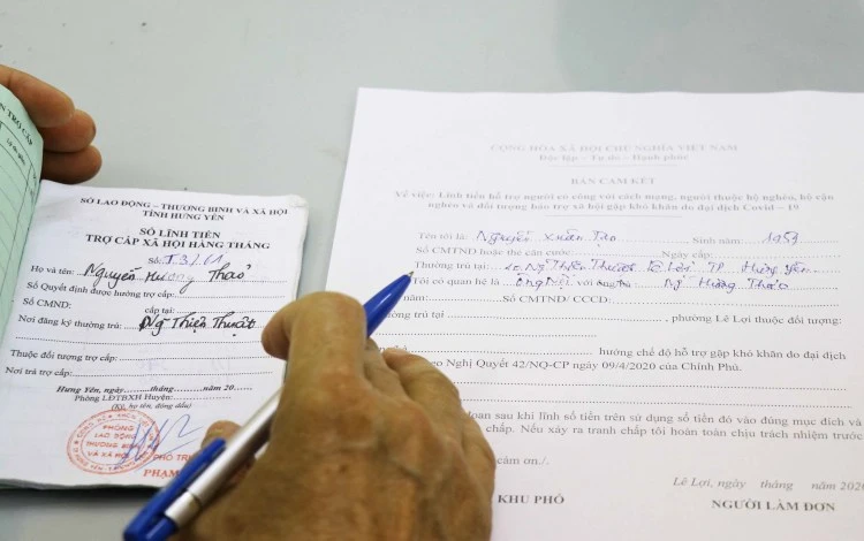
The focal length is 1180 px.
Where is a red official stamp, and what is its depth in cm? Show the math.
Location: (113, 442)
Edges: (66, 452), (158, 432)
Apparent size = √((158 − 66)² + (452 − 432)²) = 94 px
Physical size ≈ 3.4 cm
Depth = focal length × physical size ÷ apparent size = 1180 × 3.4 ÷ 94 = 42.7 cm
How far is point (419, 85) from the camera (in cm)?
55.2
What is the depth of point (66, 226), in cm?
48.6
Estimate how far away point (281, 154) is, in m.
0.527
